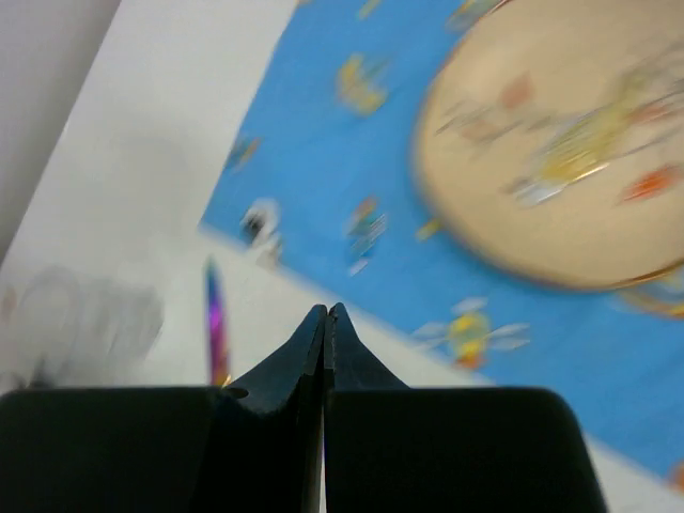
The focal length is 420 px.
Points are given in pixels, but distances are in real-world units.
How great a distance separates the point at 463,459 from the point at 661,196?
0.28 metres

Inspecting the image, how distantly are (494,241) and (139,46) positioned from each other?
0.42 m

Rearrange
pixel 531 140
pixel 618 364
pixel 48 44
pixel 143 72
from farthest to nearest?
pixel 48 44 > pixel 143 72 > pixel 531 140 > pixel 618 364

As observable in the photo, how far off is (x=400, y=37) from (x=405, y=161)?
0.10m

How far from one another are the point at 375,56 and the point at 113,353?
364 millimetres

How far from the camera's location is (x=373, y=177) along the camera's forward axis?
1.051 ft

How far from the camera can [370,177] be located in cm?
32.1

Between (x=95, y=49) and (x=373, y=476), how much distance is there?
596mm

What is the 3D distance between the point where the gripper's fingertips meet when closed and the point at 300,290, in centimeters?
18.9

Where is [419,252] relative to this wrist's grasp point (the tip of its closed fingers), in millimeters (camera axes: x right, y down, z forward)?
(59, -24, 151)

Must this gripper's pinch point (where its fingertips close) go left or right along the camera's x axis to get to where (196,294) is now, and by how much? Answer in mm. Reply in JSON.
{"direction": "left", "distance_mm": 127}

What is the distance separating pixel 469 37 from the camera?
284 millimetres

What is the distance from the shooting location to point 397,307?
0.30 meters

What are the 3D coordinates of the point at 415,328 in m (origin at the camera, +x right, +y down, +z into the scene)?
(0.050, 0.048, 0.295)

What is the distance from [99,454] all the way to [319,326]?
3.50 inches

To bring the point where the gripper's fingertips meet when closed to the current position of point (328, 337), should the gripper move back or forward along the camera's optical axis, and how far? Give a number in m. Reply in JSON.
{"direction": "back", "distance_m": 0.040}

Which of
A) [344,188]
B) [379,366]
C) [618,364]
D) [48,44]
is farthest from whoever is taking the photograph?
[48,44]

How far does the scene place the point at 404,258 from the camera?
0.30 meters

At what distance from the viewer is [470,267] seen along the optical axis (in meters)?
0.28

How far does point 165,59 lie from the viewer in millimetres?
431

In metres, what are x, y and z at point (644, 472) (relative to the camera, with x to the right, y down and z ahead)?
(0.169, 0.120, 0.234)

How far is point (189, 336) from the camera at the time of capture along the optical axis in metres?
0.38

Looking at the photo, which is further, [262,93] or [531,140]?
[262,93]

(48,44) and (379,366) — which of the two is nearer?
(379,366)

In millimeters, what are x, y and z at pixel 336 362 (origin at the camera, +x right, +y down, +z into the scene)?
(-2, 22, 91)

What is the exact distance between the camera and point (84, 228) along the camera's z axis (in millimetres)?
449

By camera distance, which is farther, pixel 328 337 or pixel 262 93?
pixel 262 93
